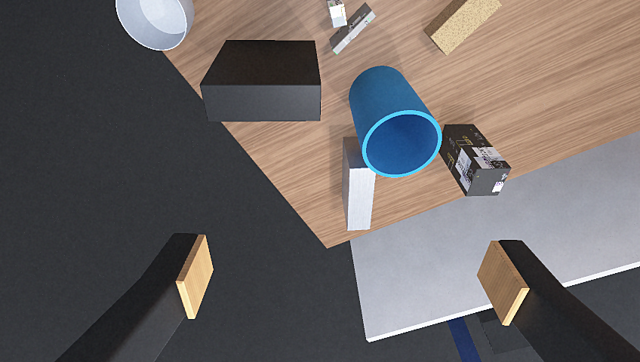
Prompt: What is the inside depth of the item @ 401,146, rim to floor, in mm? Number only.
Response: 145

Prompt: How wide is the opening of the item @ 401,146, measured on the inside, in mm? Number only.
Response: 88

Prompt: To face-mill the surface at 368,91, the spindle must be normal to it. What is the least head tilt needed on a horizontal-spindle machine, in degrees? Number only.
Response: 1

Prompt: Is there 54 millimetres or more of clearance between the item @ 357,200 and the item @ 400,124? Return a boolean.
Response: false

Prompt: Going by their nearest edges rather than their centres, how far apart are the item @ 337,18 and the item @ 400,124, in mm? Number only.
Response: 85

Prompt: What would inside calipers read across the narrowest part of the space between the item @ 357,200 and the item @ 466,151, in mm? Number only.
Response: 132

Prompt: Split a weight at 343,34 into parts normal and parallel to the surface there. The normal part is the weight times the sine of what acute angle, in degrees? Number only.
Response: 1

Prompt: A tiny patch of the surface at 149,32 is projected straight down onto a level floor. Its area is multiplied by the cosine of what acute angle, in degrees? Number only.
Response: 84

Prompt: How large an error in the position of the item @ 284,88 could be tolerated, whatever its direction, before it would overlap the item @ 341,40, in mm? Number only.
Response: 20

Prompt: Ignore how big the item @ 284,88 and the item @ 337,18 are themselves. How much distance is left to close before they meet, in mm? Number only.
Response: 36

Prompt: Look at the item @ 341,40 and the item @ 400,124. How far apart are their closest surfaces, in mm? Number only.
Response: 60

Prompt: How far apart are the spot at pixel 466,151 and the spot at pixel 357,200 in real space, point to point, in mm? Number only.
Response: 182

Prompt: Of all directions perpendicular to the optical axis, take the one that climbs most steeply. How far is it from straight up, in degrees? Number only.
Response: 50

